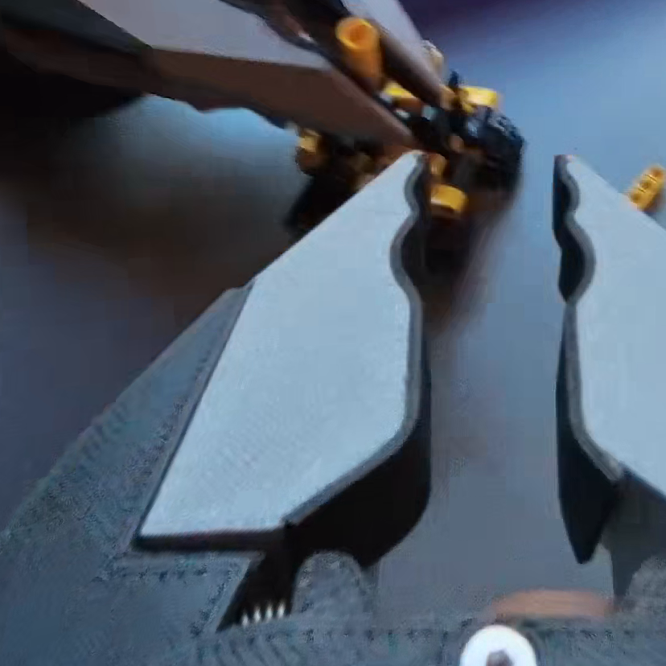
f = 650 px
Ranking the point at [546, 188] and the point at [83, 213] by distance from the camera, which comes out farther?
the point at [83, 213]
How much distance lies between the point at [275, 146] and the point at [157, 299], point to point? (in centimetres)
8.4 cm
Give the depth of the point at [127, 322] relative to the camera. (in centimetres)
27.9 cm
